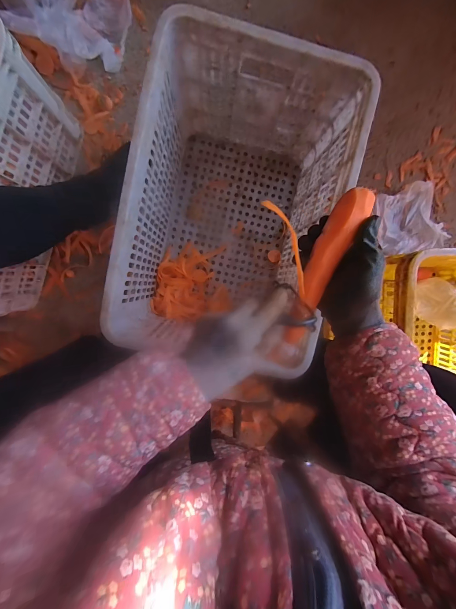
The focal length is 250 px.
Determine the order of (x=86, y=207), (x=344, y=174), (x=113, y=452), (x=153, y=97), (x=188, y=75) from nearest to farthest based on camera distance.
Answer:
(x=113, y=452) < (x=153, y=97) < (x=344, y=174) < (x=188, y=75) < (x=86, y=207)

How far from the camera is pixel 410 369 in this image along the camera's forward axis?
0.836ft

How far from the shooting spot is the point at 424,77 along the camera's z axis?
65.2 centimetres

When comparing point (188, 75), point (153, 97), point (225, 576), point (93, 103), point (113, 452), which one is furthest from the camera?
point (93, 103)

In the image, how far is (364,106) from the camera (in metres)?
0.40

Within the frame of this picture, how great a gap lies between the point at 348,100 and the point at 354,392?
487mm

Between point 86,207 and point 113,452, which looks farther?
point 86,207

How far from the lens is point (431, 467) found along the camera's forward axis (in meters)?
0.24

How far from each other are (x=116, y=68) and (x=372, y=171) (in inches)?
27.99

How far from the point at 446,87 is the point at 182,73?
2.336ft

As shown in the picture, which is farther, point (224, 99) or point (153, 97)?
point (224, 99)

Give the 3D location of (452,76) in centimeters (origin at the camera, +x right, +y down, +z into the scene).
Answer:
(59.2, -60.2, 66.4)

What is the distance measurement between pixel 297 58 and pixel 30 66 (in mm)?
450

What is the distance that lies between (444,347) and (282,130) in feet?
2.33

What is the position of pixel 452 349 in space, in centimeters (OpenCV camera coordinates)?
(59.9, 12.2, 67.4)

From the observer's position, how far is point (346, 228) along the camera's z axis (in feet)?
0.90

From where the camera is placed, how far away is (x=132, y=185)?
0.38m

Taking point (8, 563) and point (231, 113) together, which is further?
point (231, 113)

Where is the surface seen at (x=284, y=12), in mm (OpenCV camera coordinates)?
(137, -711, 604)

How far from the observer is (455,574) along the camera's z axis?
147mm

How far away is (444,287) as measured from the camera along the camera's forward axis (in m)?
0.66

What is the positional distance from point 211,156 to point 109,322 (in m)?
0.49

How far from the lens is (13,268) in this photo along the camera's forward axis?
1.676ft
